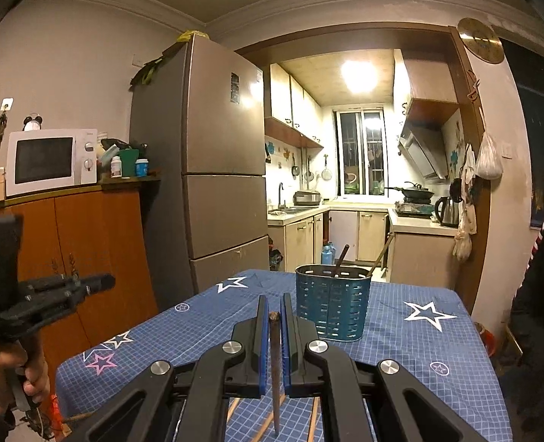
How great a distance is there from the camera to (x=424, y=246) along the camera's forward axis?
1.293 metres

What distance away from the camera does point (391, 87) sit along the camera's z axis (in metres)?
2.268

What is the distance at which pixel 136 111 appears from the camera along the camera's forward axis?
43.51 inches

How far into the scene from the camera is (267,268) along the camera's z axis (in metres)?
1.387

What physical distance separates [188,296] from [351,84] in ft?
9.259

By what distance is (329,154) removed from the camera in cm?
336.4

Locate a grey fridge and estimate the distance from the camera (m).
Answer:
[224,170], 1.036 m

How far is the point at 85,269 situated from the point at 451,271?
6.642 feet

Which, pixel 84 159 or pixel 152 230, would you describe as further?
pixel 152 230

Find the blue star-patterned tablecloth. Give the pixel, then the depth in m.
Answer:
[425, 360], 0.299 m

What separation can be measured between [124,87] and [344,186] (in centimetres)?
313.3

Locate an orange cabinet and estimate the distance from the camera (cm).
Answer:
(95,246), 74.1 cm

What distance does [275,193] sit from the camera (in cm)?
274.9

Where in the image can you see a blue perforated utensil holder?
[332,307]

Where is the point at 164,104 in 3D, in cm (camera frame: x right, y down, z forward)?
(-50.8, -56.3, 93.2)

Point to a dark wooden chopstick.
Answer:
(274, 368)

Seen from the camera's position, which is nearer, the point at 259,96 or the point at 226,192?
the point at 226,192

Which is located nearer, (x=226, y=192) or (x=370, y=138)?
(x=226, y=192)

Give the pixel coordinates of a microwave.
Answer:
(51, 161)

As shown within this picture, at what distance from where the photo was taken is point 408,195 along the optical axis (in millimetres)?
1861

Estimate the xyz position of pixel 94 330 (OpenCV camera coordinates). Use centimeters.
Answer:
(-74.4, 43.7, 68.4)

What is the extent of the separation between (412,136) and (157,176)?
2.073 meters

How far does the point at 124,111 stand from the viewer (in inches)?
43.50
